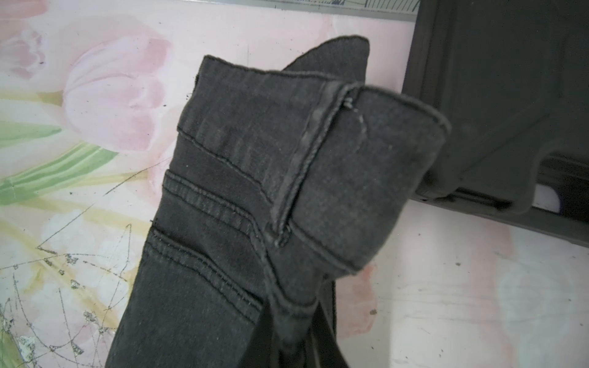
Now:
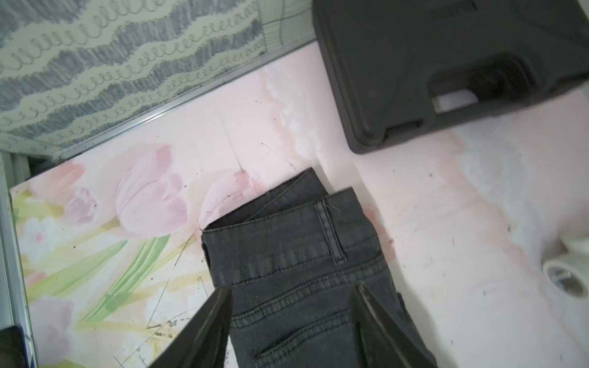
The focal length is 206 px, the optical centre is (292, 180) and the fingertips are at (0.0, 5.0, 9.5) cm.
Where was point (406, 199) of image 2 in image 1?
[415, 275]
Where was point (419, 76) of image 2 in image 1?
[538, 145]
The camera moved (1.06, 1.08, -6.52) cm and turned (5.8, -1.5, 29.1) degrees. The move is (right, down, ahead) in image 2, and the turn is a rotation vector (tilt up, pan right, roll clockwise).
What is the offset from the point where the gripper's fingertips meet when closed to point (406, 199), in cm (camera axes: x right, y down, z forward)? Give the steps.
In image 1: (415, 275)
Lens distortion: small
Without the rotation = (415, 275) rotated by (-5.8, 1.5, -29.1) degrees = (465, 224)
Disparity in x = 465 − 406 = 59 px
Pixels from centre = 465 − 292 = 173 px
Depth = (focal length × move right − pixels from centre × move ahead) ÷ disparity = (206 × 1.06 − 173 × (-6.52)) ÷ 59 = (218.36 − (-1127.96)) ÷ 59 = 1346.32 ÷ 59 = 22.8 cm
Right of the camera = (x − centre x) × depth ÷ focal length = (406 − 292) × 22.8 ÷ 206 = 12.6 cm
Down from the camera = (y − centre y) × depth ÷ focal length = (199 − 180) × 22.8 ÷ 206 = 2.1 cm
From the fingertips = (right, down, depth) − fingertips = (12.6, 2.1, 22.8) − (0.0, 5.0, 9.5) = (12.6, -2.9, 13.3) cm
Between the fingers? no
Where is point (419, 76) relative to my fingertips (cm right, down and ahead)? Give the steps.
In image 1: (538, 145)
Lens distortion: small
Without the rotation = (538, 145) rotated by (-5.8, 1.5, -29.1) degrees = (498, 50)
Disparity in x = 498 − 419 = 79 px
Pixels from centre = 498 − 292 = 206 px
Depth = (focal length × move right − pixels from centre × move ahead) ÷ disparity = (206 × 1.06 − 206 × (-6.52)) ÷ 79 = (218.36 − (-1343.12)) ÷ 79 = 1561.48 ÷ 79 = 19.8 cm
Right of the camera ≈ 12.3 cm
Down from the camera ≈ -9.3 cm
From the fingertips = (right, down, depth) − fingertips = (12.3, -9.3, 19.8) − (0.0, 5.0, 9.5) = (12.3, -14.3, 10.3) cm
Between the fingers? no
